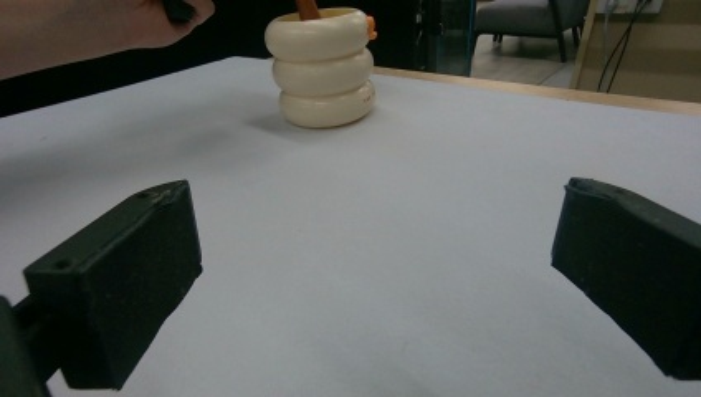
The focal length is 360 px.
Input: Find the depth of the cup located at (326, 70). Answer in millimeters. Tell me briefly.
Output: In this image, the depth of the cup located at (326, 70) is roughly 331mm.
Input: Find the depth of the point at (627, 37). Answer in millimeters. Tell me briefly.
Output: In this image, the depth of the point at (627, 37) is roughly 1175mm.
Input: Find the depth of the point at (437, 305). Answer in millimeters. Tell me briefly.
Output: In this image, the depth of the point at (437, 305) is roughly 170mm.
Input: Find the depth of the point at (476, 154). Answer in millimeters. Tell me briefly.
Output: In this image, the depth of the point at (476, 154) is roughly 290mm.
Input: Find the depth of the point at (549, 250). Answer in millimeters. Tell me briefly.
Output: In this image, the depth of the point at (549, 250) is roughly 192mm.
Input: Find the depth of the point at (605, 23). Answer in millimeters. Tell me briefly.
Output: In this image, the depth of the point at (605, 23) is roughly 1203mm.
